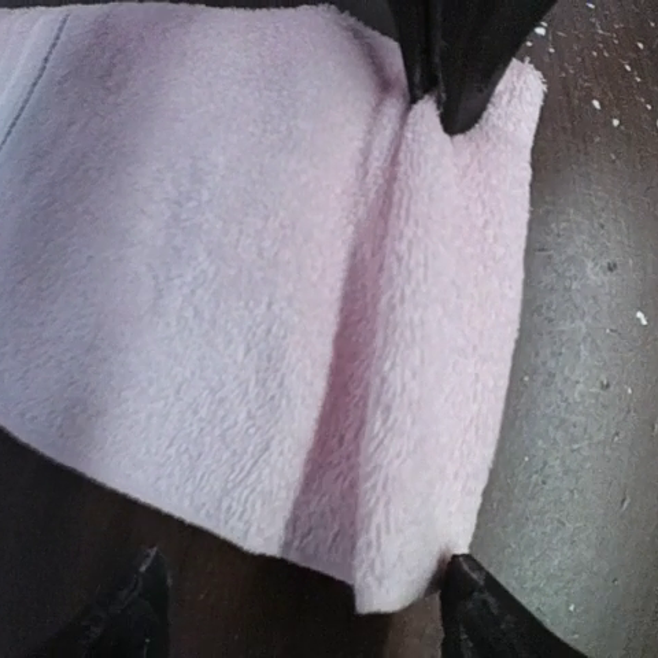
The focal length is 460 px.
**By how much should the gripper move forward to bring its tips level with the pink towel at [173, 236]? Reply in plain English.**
Measured along the approach axis, the fingertips are short of the pink towel at [173, 236] by 6.2 centimeters.

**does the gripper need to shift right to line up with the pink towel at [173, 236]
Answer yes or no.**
no

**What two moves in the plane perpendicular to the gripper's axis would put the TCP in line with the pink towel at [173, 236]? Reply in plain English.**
To center the pink towel at [173, 236] on the tool axis, the gripper moves 3.7 centimeters left and 6.3 centimeters up.

